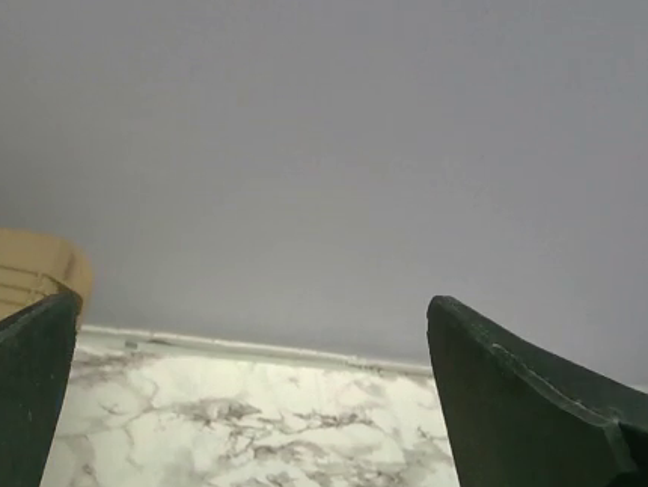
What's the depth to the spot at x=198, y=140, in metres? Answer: Maybe 0.569 m.
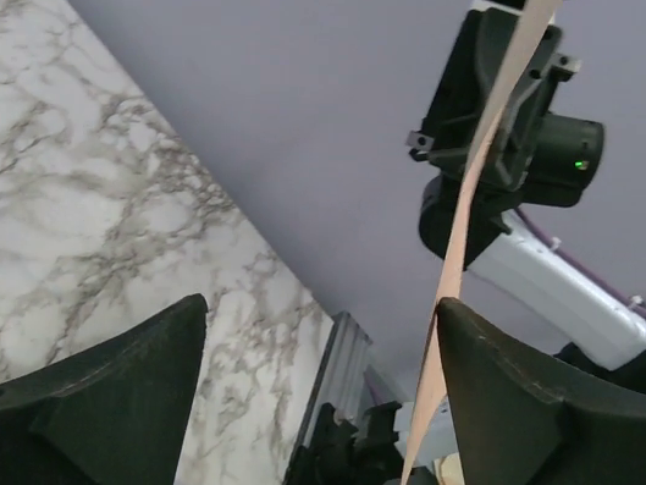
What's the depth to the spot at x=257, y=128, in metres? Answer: Maybe 0.754 m.
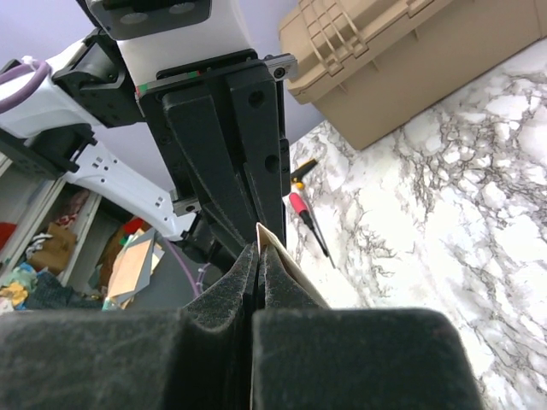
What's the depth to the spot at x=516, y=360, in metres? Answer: Maybe 0.309 m.
